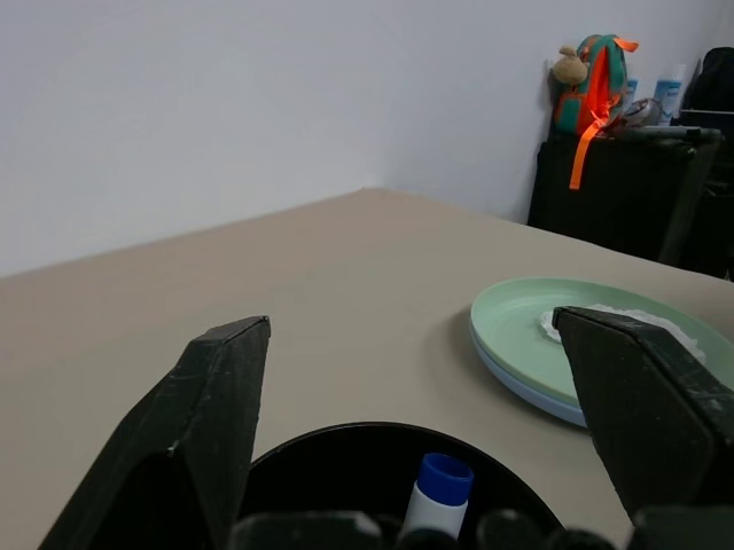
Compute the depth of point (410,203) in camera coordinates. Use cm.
73.0 centimeters.
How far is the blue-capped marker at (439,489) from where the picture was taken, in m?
0.183 meters.
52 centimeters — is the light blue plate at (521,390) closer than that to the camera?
Yes.
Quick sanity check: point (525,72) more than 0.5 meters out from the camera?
Yes.
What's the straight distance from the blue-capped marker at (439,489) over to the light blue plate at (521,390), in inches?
5.1 inches.
